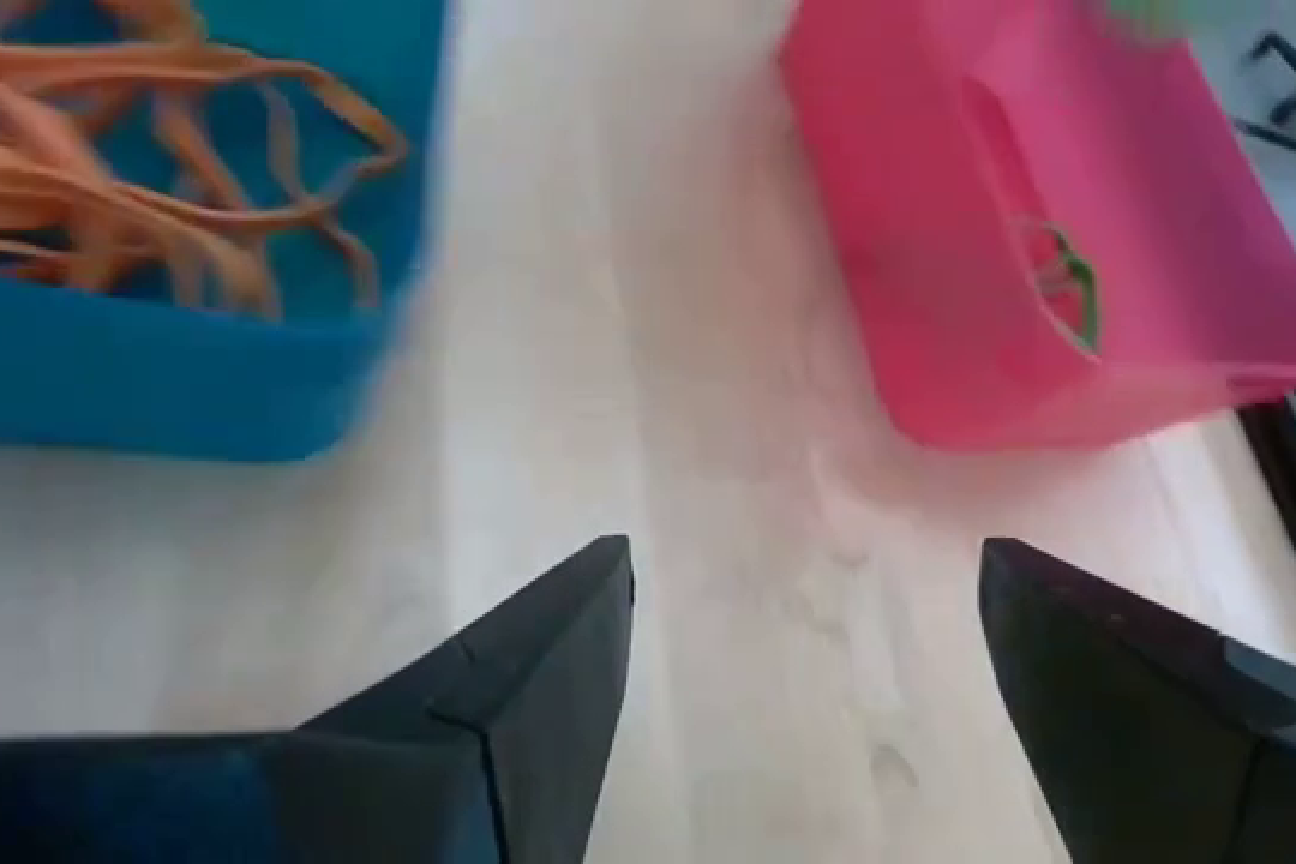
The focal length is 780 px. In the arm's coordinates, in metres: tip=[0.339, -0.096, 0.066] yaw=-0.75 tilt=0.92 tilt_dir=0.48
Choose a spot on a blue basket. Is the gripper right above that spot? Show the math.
Blue basket: pixel (176, 382)
Where the gripper would land: (642, 672)
Gap right in the image ≈ -0.088 m
Gap up in the image ≈ 0.026 m
Image right, in the arm's axes = (cos(yaw), sin(yaw)) = (cos(-0.75), sin(-0.75)) = (0.732, -0.682)
Image up, in the arm's axes = (-sin(yaw), cos(yaw)) = (0.682, 0.732)
Move = gap right × image right + gap up × image up = -0.088 × (0.732, -0.682) + 0.026 × (0.682, 0.732) = (-0.047, 0.079) m
New position = tip + move = (0.339, -0.096) + (-0.047, 0.079) = (0.292, -0.017) m
Distance to move = √((-0.047)² + 0.079²) = 0.092 m
Lined up (within 0.02 m)? 0.092 ≥ 0.02, so no
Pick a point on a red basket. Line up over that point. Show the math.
Red basket: pixel (1042, 241)
Where the gripper would land: (642, 672)
Gap right in the image ≈ 0.148 m
Gap up in the image ≈ 0.172 m
Image right, in the arm's axes = (cos(yaw), sin(yaw)) = (cos(-0.75), sin(-0.75)) = (0.732, -0.682)
Image up, in the arm's axes = (-sin(yaw), cos(yaw)) = (0.682, 0.732)
Move = gap right × image right + gap up × image up = 0.148 × (0.732, -0.682) + 0.172 × (0.682, 0.732) = (0.226, 0.025) m
New position = tip + move = (0.339, -0.096) + (0.226, 0.025) = (0.565, -0.071) m
Distance to move = √(0.226² + 0.025²) = 0.227 m
Lined up before moving (within 0.02 m)? 0.227 ≥ 0.02, so no
